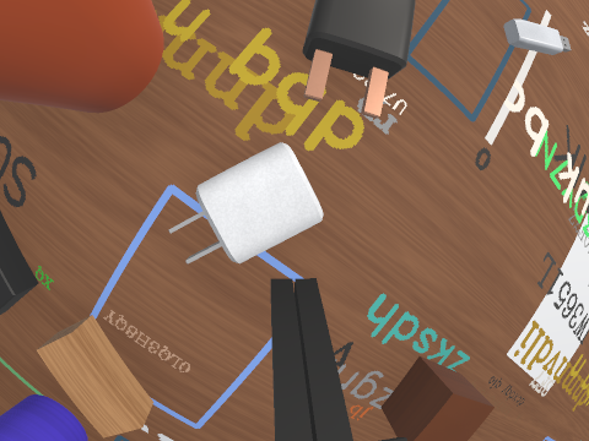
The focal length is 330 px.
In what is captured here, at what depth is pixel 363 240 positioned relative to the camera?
0.13 metres

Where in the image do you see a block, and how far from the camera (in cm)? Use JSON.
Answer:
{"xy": [435, 404], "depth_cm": 11.5}

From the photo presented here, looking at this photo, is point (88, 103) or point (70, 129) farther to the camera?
point (70, 129)

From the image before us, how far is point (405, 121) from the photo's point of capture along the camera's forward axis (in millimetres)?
128

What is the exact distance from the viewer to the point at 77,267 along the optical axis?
120 millimetres

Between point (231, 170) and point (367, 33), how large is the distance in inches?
2.64

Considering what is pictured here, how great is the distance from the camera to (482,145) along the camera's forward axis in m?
0.13

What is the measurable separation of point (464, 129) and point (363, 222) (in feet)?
0.21

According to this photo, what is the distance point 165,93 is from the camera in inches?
4.57

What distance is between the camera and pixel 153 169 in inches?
4.70

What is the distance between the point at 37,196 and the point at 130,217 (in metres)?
0.05

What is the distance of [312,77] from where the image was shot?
0.11 metres

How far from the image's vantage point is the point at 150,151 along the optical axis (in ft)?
0.39

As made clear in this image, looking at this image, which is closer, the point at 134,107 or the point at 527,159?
the point at 134,107

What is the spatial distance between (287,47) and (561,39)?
0.527 feet

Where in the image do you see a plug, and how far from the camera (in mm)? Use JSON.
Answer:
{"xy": [257, 205], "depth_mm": 108}

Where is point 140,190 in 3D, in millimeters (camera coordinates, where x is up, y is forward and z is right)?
(12, 120, -61)

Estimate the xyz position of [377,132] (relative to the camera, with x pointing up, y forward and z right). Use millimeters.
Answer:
(36, 128, 34)

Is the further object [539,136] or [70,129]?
[539,136]
